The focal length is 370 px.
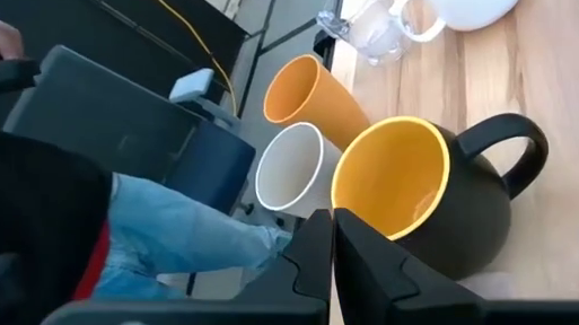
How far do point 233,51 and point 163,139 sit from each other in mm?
1588

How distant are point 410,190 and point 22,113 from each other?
1.432m

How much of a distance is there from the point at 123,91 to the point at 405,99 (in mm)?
1272

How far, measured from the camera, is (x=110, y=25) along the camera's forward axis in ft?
7.266

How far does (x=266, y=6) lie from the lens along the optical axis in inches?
121.38

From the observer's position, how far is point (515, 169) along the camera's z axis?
250 millimetres

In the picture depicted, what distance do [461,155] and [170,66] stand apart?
8.266 ft

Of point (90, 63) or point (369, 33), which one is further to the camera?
point (90, 63)

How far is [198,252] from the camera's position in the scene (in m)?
0.826

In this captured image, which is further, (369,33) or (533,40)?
(369,33)

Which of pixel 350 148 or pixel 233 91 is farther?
pixel 233 91

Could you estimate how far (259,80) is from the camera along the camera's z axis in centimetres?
259.1

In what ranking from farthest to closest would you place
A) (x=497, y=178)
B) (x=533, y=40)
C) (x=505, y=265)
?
1. (x=533, y=40)
2. (x=505, y=265)
3. (x=497, y=178)

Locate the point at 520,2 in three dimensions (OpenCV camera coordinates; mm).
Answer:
(217, -149, 335)

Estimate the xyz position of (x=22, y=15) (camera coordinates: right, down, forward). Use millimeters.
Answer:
(-1407, -775, 1909)

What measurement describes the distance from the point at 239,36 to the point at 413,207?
9.653 ft

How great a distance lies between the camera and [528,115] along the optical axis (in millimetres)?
288

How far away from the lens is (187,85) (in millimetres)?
1346

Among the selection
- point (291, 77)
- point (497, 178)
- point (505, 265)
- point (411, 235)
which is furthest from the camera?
point (291, 77)

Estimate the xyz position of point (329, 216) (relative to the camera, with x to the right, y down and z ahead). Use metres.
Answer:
(0.011, 0.014, 0.098)

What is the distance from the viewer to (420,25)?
421mm

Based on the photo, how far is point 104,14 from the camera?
7.216ft

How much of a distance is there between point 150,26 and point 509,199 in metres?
2.570
